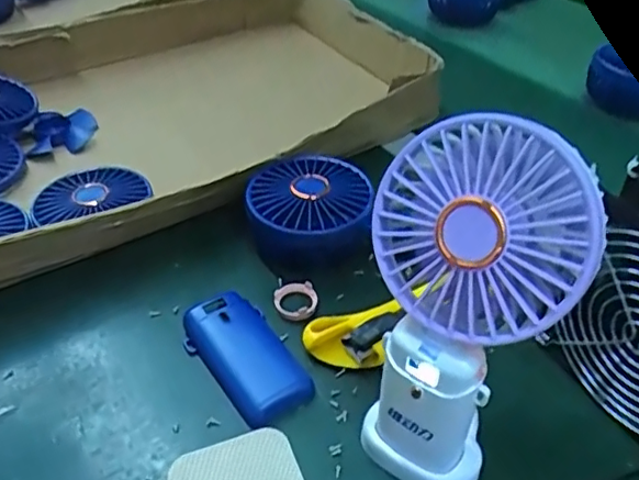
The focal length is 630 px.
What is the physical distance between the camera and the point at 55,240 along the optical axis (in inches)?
15.86

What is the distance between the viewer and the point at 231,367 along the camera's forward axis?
36.6 cm

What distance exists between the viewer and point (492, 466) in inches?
12.94

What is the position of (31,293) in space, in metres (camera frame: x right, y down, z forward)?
(-0.194, 0.036, 0.423)

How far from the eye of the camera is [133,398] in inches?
14.11

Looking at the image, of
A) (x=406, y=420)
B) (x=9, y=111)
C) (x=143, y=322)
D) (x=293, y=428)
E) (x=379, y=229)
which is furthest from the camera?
(x=9, y=111)

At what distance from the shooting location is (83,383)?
368 millimetres

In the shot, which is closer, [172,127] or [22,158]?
[22,158]

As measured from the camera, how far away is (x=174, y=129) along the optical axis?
657 millimetres

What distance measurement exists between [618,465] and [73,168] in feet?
1.467

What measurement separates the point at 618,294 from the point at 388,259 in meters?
0.133

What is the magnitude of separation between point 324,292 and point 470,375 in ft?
0.561

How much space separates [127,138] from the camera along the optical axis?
0.631 meters

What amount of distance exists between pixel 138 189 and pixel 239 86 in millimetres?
217

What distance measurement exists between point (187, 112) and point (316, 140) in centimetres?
22.4

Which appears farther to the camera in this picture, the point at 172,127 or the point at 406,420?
the point at 172,127

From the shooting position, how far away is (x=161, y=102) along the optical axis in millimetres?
649

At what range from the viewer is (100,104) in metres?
0.649

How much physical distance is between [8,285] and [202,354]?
148 millimetres

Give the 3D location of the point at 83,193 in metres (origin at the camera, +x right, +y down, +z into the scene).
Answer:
(-0.176, -0.034, 0.470)

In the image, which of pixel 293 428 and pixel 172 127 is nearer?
pixel 293 428

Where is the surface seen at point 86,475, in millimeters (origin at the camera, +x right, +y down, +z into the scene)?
(-122, 122, 324)

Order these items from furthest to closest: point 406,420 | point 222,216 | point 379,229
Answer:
point 222,216, point 406,420, point 379,229
